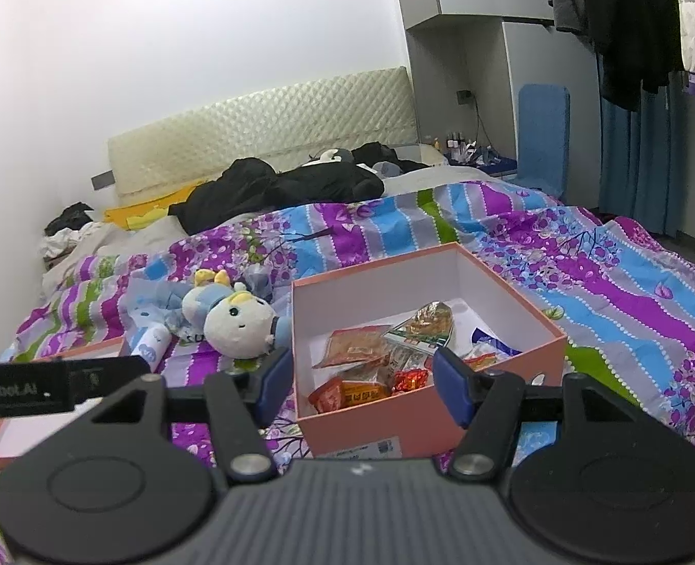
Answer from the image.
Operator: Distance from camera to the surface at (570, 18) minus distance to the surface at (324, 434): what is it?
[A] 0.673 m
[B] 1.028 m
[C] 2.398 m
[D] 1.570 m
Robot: [A] 0.673 m
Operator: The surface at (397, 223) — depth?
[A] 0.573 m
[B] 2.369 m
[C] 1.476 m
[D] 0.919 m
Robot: [D] 0.919 m
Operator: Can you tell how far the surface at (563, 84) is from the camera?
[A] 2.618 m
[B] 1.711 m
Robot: [B] 1.711 m
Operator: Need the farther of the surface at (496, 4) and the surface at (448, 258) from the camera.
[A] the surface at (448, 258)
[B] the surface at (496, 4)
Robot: [B] the surface at (496, 4)
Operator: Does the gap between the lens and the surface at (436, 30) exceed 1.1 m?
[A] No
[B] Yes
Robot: [B] Yes
